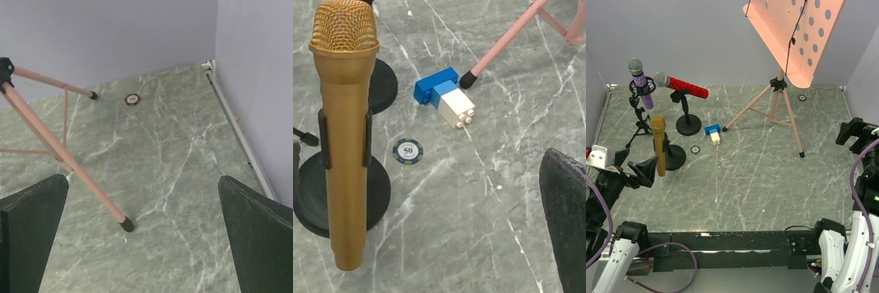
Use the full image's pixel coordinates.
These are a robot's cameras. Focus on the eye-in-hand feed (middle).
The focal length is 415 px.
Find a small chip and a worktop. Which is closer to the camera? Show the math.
Small chip: pixel (408, 151), depth ~ 54.3 cm
Worktop: pixel (567, 122), depth ~ 62.4 cm
Compare the depths: 54.3 < 62.4
Closer: small chip
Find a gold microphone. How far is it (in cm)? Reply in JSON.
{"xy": [346, 131], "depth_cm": 31.3}
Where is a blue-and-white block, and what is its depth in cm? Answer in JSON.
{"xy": [444, 95], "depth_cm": 57.6}
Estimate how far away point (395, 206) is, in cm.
49.3
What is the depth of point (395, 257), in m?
0.454
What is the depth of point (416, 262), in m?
0.455
